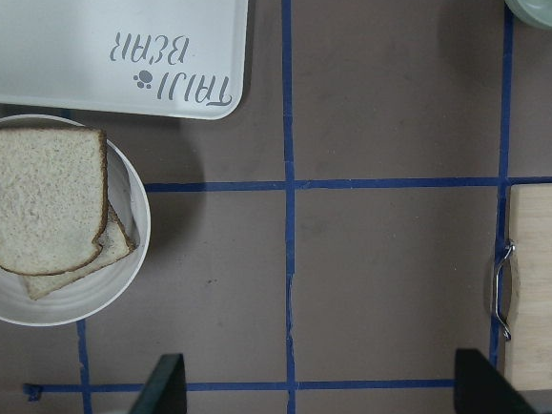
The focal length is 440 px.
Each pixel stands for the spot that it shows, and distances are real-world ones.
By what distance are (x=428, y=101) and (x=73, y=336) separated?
19.04 inches

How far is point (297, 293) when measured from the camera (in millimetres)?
511

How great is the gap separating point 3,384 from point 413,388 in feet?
1.61

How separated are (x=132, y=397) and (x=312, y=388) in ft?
0.70

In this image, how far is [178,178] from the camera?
495 mm

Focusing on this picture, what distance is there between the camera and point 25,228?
1.356ft

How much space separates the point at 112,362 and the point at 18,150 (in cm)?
27.2

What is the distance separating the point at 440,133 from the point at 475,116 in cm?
4.1

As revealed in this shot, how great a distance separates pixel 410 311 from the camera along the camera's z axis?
1.677 ft

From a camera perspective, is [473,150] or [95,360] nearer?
[473,150]

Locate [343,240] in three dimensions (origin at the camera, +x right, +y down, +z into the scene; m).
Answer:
(0.077, 0.038, 0.501)

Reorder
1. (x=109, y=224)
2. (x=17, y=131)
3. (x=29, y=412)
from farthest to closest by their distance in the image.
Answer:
(x=29, y=412) → (x=109, y=224) → (x=17, y=131)

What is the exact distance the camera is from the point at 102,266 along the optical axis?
0.45 m

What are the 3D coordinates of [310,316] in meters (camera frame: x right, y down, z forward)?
(0.040, 0.126, 0.515)

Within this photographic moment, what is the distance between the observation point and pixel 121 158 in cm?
43.8

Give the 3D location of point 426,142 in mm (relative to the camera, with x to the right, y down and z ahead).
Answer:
(165, -71, 483)

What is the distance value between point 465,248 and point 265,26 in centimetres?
33.0

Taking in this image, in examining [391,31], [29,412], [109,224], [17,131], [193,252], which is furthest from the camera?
[29,412]

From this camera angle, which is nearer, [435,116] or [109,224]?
[109,224]

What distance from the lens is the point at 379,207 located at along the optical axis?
0.49 meters

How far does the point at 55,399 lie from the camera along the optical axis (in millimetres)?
537

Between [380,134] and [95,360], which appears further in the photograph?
[95,360]

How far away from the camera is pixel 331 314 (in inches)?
20.23
